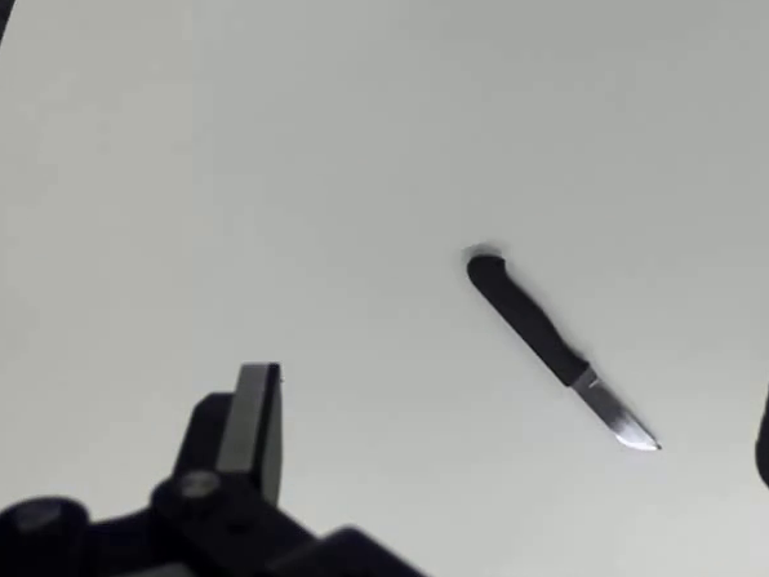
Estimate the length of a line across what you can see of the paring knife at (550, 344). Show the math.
Physical span ≈ 16.8 cm
Opposite edges: (474, 254), (638, 448)
Span in the image = √((638 − 474)² + (448 − 254)²) = 254 px
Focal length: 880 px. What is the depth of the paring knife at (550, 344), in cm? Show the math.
Depth = focal length × physical span / span in the image = 880 × 16.8 / 254 = 58.2 cm
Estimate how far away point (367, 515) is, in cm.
60.9
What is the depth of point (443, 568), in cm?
61.6
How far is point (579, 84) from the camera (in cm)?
50.7
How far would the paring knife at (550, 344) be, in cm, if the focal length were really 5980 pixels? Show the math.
Depth = focal length × physical span / span in the image = 5980 × 16.8 / 254 = 395.5 cm
